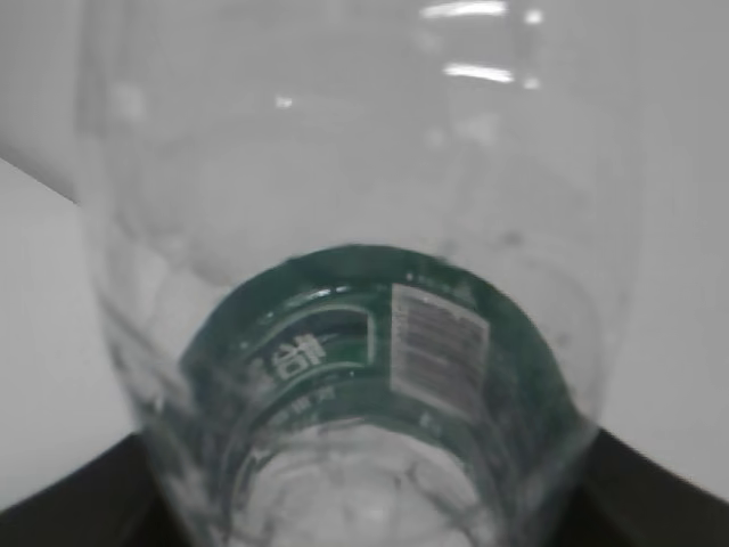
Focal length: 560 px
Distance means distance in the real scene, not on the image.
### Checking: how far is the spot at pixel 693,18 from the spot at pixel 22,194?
Around 0.676 meters

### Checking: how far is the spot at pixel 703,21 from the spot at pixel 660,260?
Around 0.148 meters

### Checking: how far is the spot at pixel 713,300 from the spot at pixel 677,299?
Around 0.021 meters

